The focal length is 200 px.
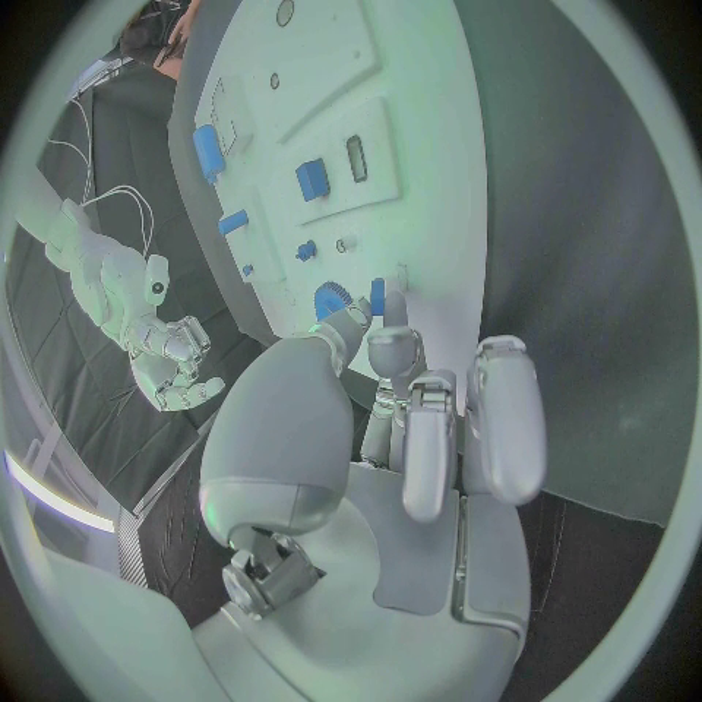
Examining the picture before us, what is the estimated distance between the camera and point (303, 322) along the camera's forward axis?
0.881 feet

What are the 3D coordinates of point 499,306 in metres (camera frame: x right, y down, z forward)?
(0.093, -0.024, 0.106)

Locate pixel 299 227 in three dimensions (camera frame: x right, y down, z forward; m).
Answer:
(-0.057, -0.103, 0.182)

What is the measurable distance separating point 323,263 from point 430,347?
0.119 metres

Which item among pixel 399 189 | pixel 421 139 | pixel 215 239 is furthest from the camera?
pixel 215 239

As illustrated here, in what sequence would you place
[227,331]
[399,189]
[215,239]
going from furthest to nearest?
[227,331]
[215,239]
[399,189]

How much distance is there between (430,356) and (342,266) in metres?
0.101

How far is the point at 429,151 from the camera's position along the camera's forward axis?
85 mm

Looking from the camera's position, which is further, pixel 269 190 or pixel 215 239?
pixel 215 239

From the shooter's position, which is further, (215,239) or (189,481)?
(189,481)

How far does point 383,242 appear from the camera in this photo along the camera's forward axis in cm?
13.8

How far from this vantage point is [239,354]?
123.3 cm

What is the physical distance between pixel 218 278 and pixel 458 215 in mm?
675

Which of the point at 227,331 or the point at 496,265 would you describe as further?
the point at 227,331

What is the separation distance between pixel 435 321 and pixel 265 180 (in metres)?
0.209

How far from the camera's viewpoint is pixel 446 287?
4.93 inches

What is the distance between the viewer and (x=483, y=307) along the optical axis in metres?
0.115

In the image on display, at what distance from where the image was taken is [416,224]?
0.379 feet

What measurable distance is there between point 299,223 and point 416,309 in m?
0.130

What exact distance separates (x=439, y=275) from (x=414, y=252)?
22 millimetres

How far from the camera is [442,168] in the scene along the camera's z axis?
0.284 feet

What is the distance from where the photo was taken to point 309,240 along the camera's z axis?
0.181 m

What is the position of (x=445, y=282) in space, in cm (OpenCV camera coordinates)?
(6.2, -3.9, 12.4)
